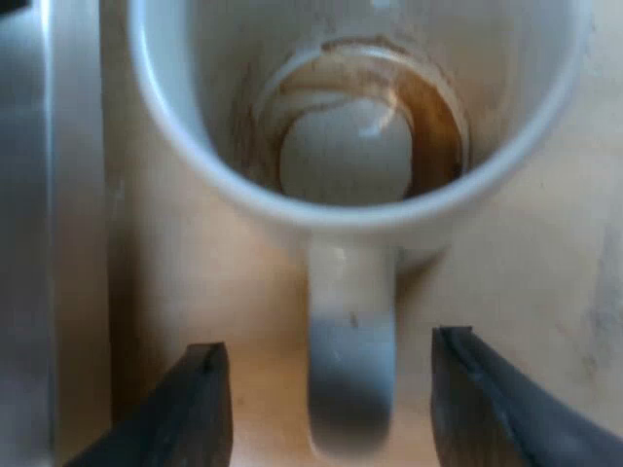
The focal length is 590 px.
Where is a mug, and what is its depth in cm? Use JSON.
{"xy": [424, 63], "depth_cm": 19.9}
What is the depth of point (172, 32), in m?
0.12
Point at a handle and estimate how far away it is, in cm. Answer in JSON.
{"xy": [351, 345], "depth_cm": 10.9}
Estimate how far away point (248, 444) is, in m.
0.18
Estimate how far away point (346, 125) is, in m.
0.20
